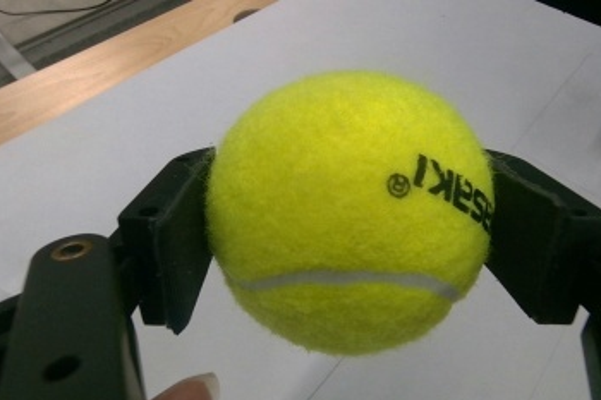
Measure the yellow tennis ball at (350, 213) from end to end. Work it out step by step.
True size ≈ 6.9 cm
Opposite edges: (206, 213), (491, 213)
Size in the image = 491 - 206 = 285 px
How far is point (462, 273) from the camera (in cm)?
8.3
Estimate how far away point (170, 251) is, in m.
0.078
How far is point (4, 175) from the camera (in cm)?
27.5
